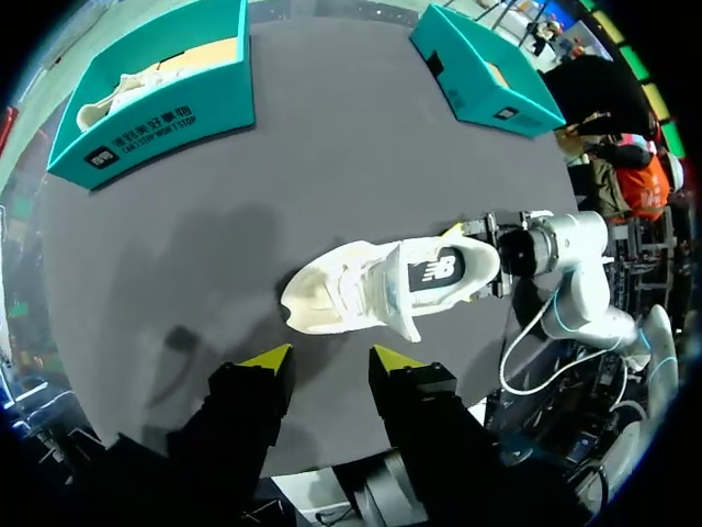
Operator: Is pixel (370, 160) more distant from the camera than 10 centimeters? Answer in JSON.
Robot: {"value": true}
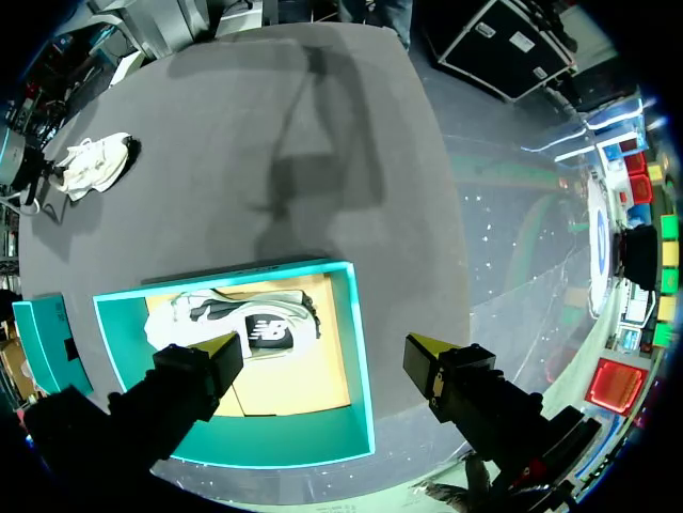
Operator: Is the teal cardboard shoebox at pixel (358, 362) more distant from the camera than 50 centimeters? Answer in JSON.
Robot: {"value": false}
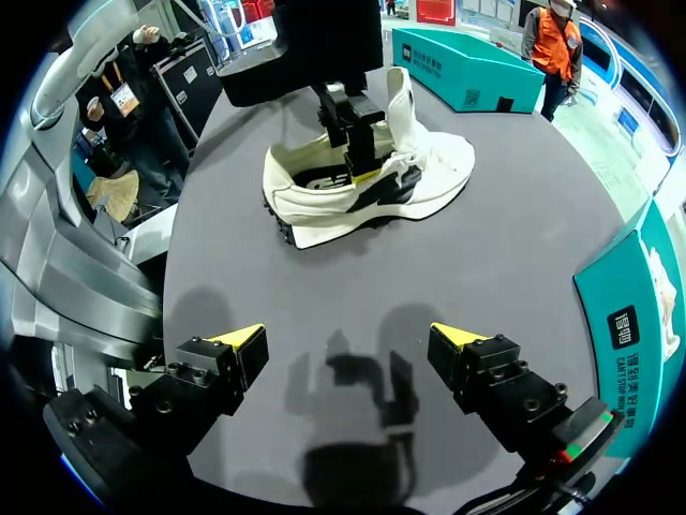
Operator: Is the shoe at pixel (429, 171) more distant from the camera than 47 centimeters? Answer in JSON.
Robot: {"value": false}
